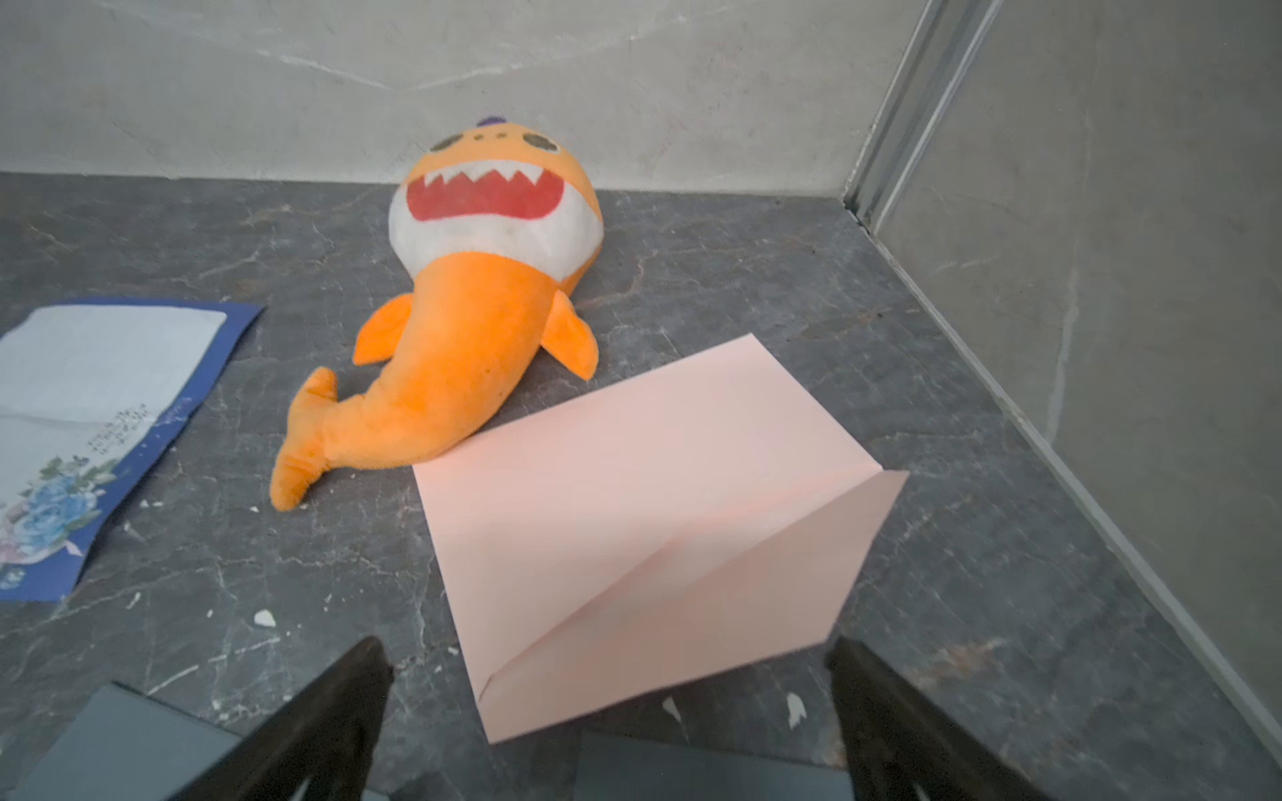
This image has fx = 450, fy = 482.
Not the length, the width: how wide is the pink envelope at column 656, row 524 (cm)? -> 14.2 cm
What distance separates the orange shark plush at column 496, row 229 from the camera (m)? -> 0.210 m
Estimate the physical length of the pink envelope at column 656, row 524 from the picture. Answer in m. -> 0.221 m
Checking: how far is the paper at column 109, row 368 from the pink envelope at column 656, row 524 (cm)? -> 30.2 cm
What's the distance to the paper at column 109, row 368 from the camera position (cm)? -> 24.1 cm
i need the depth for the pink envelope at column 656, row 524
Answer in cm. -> 21.0 cm
